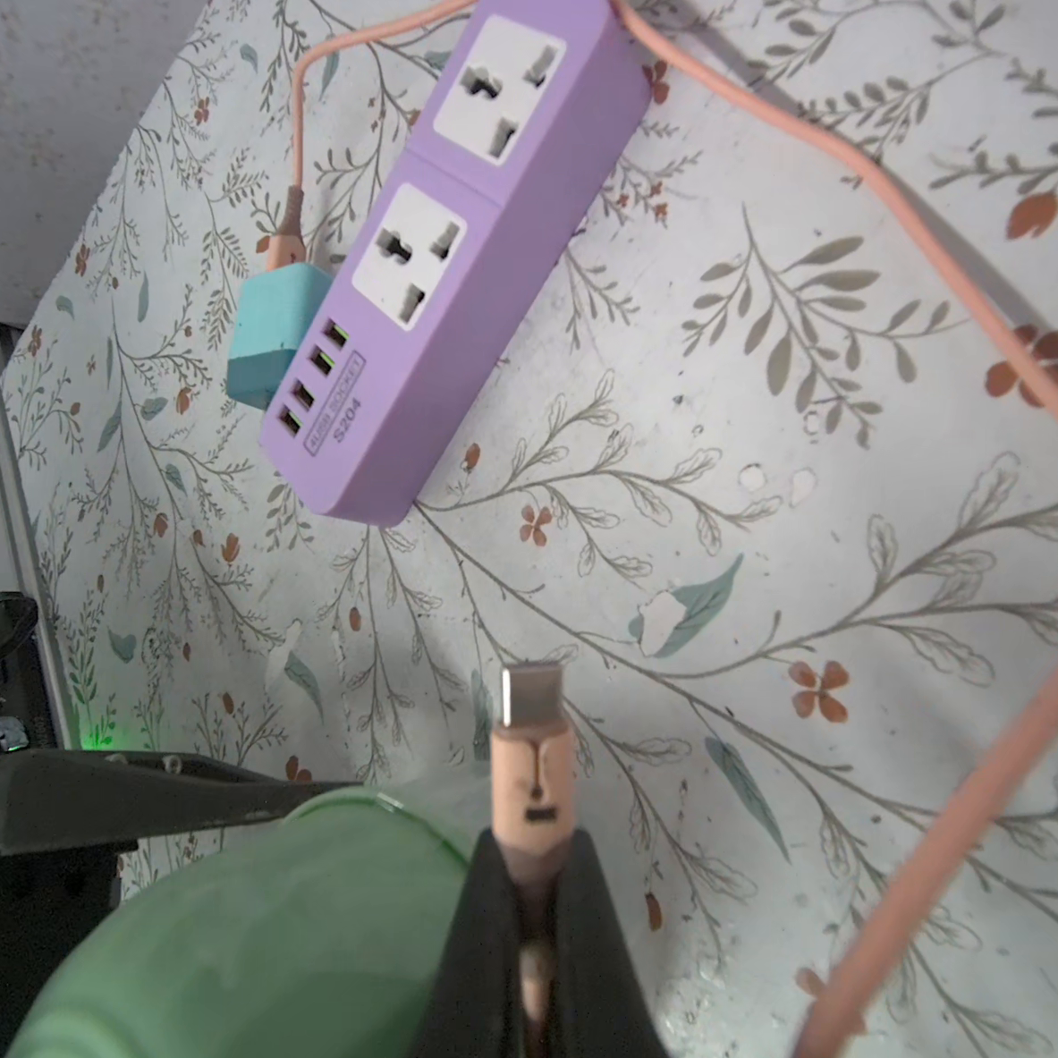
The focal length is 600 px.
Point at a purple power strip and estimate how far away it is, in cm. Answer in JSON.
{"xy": [538, 102], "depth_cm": 16.2}
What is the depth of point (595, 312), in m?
0.182
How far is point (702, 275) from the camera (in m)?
0.166
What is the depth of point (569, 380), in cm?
18.4
